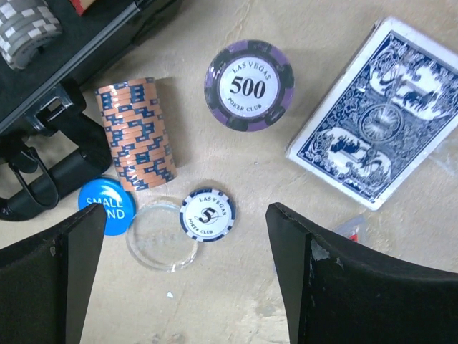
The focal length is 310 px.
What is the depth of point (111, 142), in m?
0.198
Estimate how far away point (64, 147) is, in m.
0.248
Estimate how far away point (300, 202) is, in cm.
21.7
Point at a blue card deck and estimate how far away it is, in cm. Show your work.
Location: (409, 89)
Edges: (338, 80), (433, 148)
Apparent size = sqrt((433 - 338)^2 + (148 - 80)^2) = 117 px
Actual size ≈ 6.5 cm
Distance from the camera = focal length * actual size / apparent size = 310 * 6.5 / 117 = 17.2 cm
